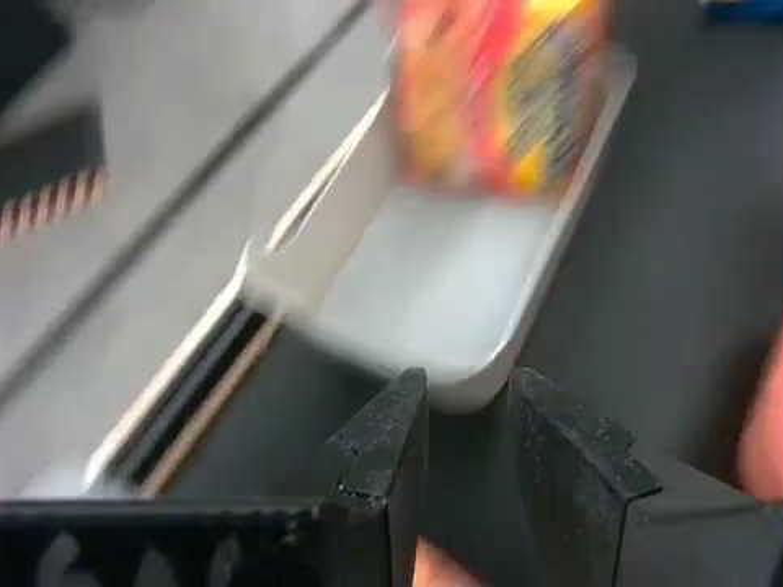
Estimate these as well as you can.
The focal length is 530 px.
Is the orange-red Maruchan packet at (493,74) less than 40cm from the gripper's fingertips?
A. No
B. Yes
B
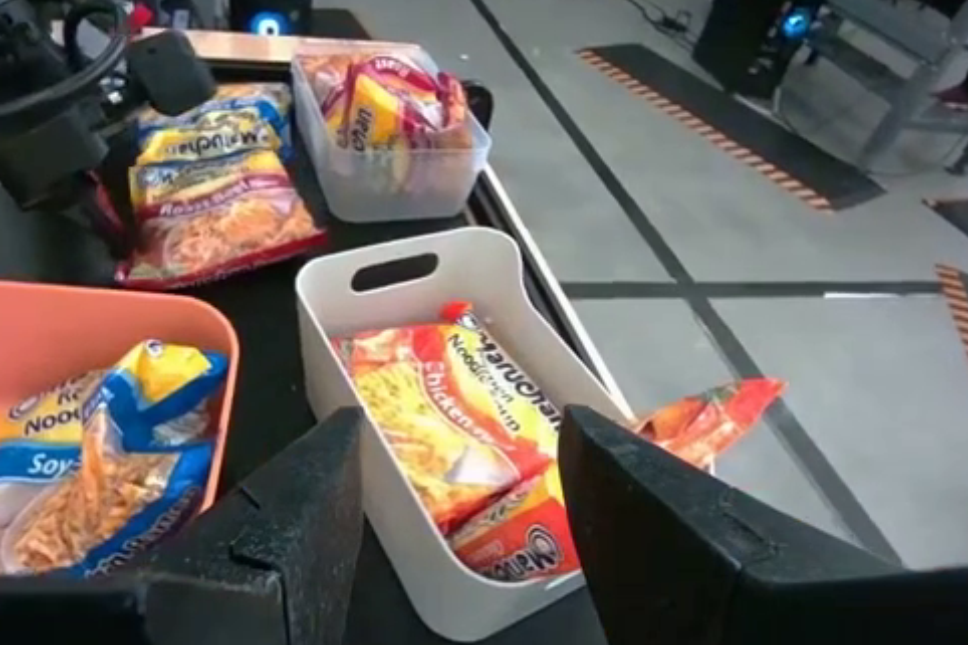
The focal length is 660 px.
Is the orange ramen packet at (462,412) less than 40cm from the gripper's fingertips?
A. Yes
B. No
A
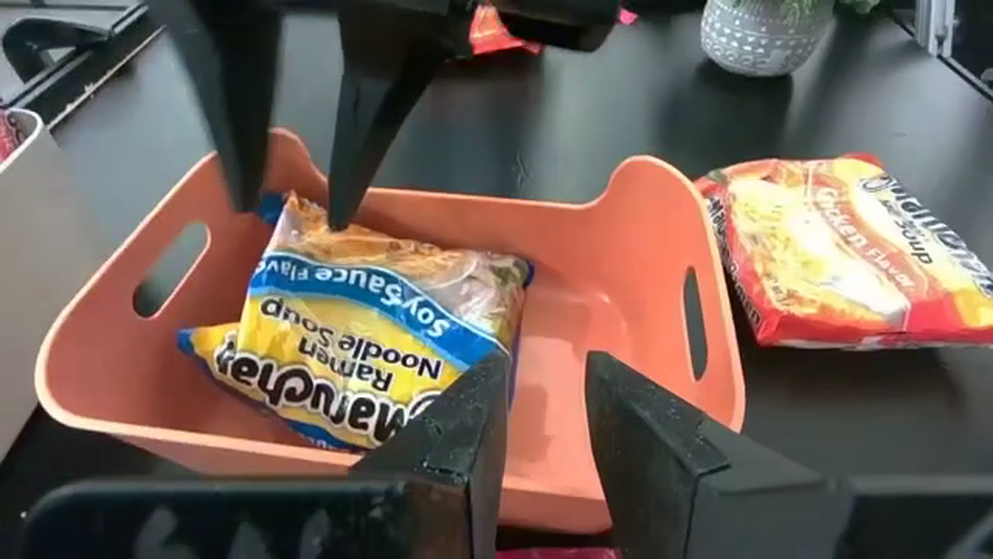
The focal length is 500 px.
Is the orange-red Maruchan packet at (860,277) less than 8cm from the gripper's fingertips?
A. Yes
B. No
B
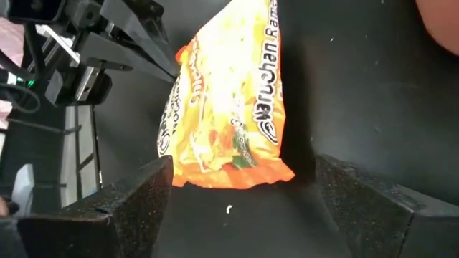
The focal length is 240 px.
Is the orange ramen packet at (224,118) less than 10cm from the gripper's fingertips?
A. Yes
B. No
A
